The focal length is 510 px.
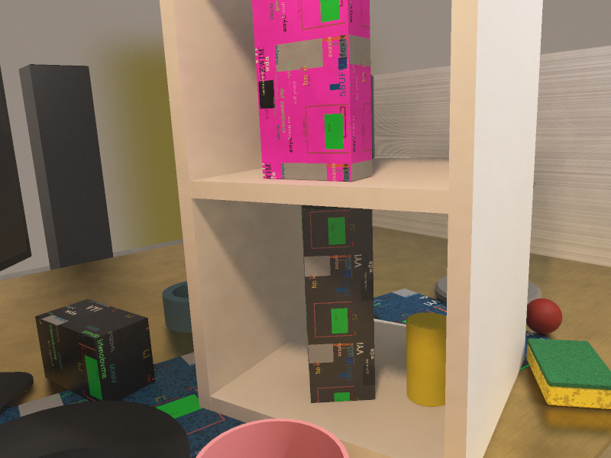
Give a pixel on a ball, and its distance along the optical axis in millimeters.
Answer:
(543,316), 665 millimeters

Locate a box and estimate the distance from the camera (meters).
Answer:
(339, 302), 0.492 meters

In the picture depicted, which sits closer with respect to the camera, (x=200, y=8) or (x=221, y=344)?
(x=200, y=8)

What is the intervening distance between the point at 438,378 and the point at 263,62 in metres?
0.340

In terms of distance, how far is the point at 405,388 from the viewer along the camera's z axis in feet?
1.751

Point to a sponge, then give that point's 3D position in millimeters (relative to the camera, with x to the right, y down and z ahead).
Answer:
(570, 373), at (276, 151, 528)

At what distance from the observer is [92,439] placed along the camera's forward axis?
1.600 ft

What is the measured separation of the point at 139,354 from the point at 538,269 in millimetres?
742

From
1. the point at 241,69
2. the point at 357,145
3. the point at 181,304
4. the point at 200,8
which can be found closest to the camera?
the point at 357,145

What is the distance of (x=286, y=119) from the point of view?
0.449 meters

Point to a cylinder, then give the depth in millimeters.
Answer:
(426, 359), 488 millimeters

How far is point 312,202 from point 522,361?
368mm

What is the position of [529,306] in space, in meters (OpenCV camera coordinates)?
(0.302, 0.105, 0.684)

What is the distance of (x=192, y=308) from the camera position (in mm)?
522

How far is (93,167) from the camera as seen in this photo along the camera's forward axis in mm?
2499

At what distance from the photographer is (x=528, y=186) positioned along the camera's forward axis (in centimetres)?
54.5

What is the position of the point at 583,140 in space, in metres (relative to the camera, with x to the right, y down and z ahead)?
(0.526, -0.168, 0.958)

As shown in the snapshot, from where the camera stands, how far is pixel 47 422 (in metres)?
0.500

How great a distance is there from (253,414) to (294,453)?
19.0cm

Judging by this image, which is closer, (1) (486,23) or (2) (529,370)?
(1) (486,23)

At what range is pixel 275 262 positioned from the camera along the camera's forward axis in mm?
620
